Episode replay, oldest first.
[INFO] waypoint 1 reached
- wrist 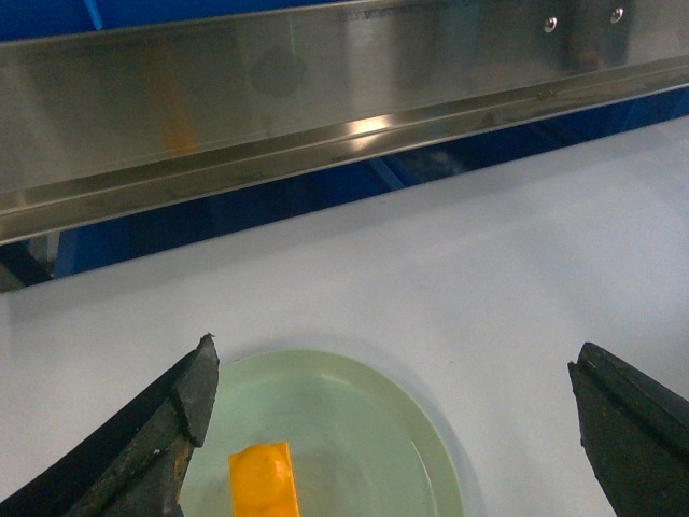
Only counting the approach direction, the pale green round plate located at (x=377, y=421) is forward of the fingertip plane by 4.1 inches.
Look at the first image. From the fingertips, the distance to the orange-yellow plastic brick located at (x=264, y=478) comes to 4.9 inches.
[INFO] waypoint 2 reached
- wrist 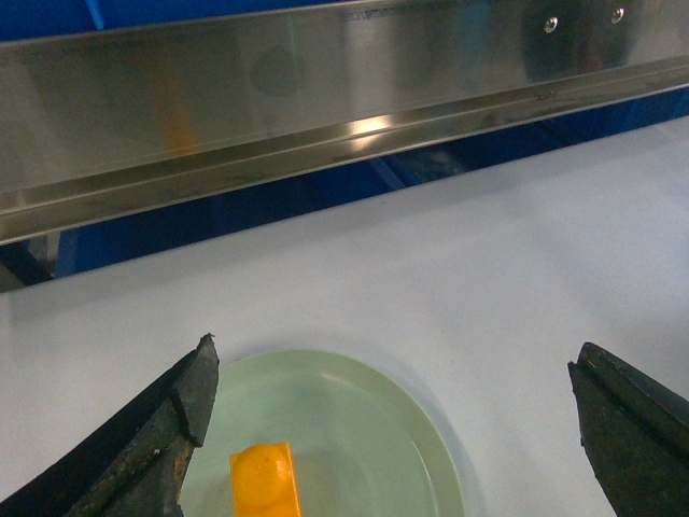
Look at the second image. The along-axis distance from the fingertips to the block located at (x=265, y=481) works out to 1.6 inches.
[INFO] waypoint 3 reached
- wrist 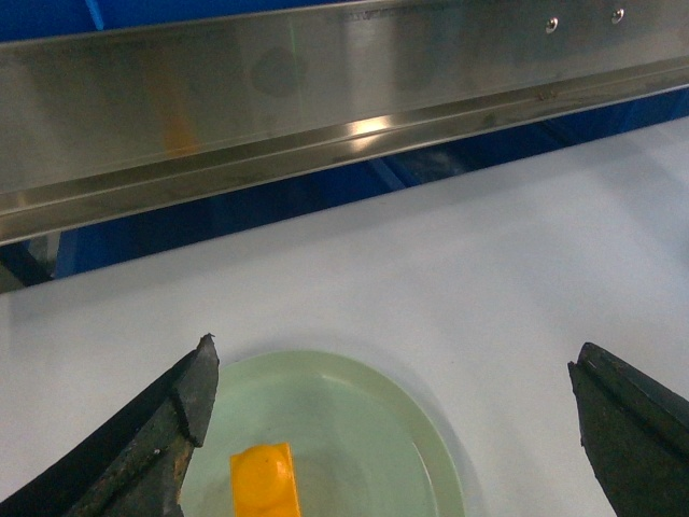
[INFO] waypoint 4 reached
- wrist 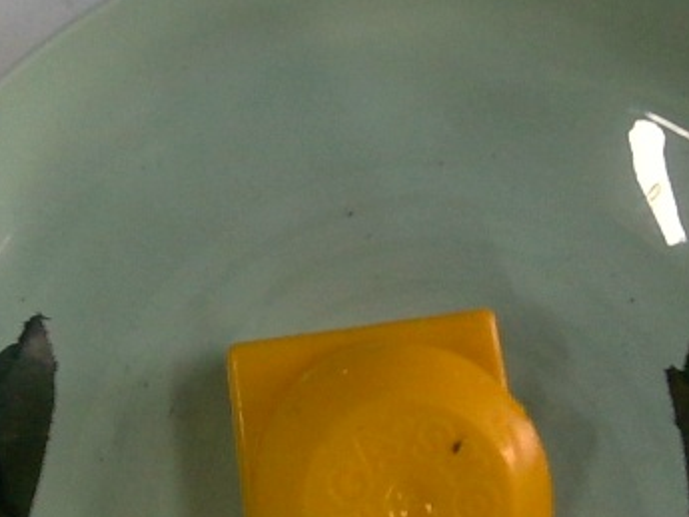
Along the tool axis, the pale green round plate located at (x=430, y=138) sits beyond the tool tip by 1.7 inches.
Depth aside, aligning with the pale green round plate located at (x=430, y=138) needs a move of 0.6 inches right and 0.4 inches up.
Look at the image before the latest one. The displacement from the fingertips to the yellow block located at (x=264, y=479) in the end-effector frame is 1.9 inches left, 4.3 inches down and 1.7 inches forward.
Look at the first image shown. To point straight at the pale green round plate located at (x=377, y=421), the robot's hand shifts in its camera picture down.
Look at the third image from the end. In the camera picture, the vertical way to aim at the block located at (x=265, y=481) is down.
